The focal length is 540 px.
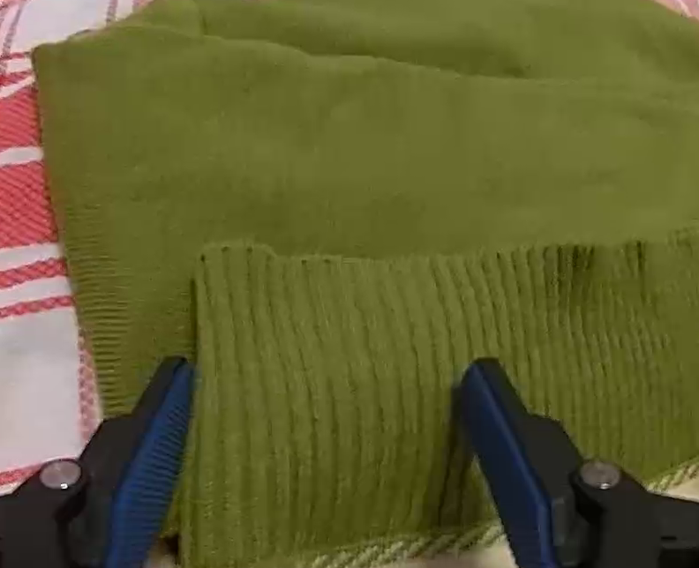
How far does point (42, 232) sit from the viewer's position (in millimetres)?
146

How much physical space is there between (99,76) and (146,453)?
0.417 feet

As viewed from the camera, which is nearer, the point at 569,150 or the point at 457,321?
the point at 457,321

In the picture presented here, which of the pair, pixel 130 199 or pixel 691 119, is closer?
pixel 130 199

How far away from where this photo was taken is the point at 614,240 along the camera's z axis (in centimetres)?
16.7

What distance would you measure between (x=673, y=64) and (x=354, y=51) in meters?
0.199

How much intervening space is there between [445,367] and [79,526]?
9.2 centimetres

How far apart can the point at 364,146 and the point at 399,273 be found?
44 millimetres

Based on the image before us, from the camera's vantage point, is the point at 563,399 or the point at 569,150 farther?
the point at 569,150

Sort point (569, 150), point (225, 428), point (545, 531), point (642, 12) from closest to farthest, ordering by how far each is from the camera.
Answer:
1. point (545, 531)
2. point (225, 428)
3. point (569, 150)
4. point (642, 12)

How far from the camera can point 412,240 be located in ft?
0.504

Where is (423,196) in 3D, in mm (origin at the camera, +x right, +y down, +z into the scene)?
(22, -26, 160)

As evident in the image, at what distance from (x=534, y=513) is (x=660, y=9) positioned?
31.9cm

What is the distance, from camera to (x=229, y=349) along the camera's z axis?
0.399 feet

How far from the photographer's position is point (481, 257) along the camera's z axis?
0.488 ft

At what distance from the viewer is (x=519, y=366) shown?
140 millimetres

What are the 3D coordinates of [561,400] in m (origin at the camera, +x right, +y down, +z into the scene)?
(0.058, 0.033, 0.139)

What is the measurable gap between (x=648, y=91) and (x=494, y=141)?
12.2 cm

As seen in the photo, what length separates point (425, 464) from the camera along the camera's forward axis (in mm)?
122

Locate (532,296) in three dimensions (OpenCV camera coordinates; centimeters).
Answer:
(5.2, 0.4, 14.7)

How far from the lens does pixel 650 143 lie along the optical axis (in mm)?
207

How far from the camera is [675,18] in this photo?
0.261m

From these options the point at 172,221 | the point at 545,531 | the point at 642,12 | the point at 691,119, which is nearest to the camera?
the point at 545,531
